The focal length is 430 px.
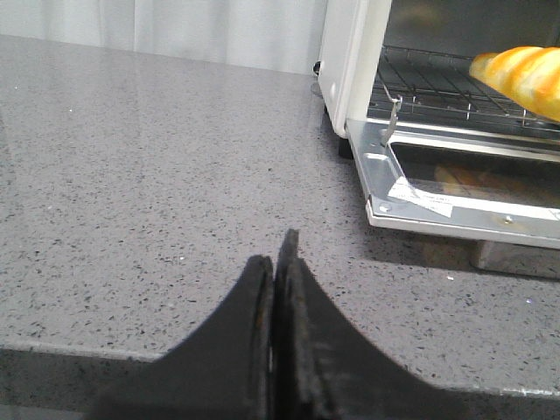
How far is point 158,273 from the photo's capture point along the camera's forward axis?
0.750 feet

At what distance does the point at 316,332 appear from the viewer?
0.258ft

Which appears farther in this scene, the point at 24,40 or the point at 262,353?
the point at 24,40

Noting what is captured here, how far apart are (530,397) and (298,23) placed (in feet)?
2.103

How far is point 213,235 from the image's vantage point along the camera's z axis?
266 millimetres

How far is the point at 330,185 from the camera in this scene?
35.1 centimetres

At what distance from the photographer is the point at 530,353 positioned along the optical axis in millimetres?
207

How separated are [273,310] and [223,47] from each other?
2.224ft

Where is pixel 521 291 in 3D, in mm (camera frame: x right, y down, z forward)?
(140, 59, 251)

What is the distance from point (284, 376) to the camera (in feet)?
0.284

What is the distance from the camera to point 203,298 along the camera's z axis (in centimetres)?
21.6

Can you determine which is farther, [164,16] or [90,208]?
[164,16]

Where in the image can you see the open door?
(456, 188)

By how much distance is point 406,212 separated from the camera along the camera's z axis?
0.255 m

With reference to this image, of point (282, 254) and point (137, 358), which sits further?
point (137, 358)

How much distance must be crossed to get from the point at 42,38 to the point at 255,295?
0.793 m

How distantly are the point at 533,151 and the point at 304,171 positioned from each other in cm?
19.4

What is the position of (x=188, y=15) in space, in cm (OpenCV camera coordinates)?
(-15.0, -28.5, 70.3)
